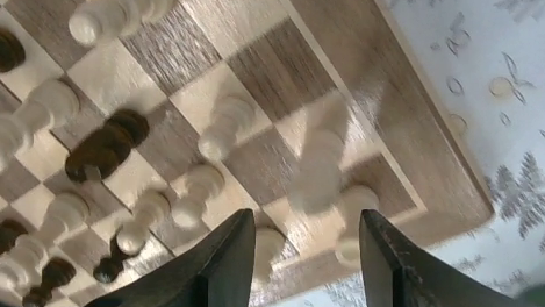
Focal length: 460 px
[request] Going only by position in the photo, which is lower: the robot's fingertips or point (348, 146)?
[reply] The robot's fingertips.
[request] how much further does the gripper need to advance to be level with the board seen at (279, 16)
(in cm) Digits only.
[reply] 5.5
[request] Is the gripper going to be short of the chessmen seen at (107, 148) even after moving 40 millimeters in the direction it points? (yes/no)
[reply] No.
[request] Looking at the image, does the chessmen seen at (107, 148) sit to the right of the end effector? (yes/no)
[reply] No.
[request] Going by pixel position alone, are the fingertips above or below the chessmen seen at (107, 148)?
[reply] Below.
